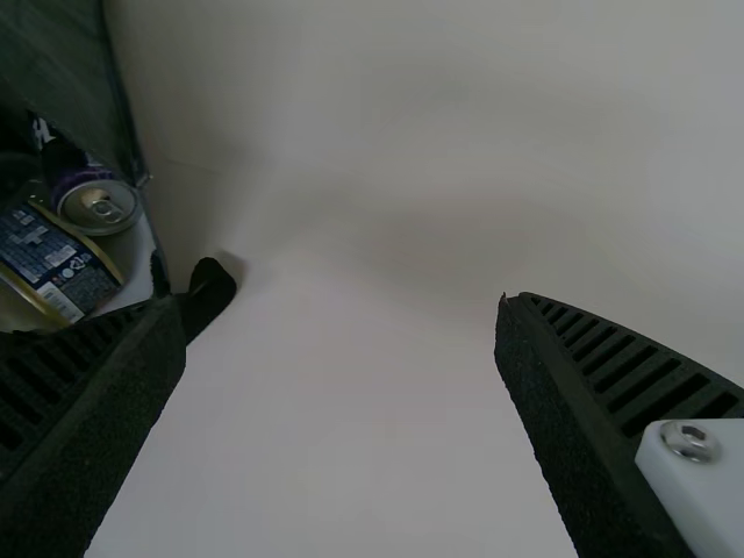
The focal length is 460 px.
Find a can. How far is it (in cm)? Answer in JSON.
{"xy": [55, 266], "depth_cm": 28.3}
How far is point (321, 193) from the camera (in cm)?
31.0
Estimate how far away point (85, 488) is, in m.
0.07
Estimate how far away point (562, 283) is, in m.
0.25
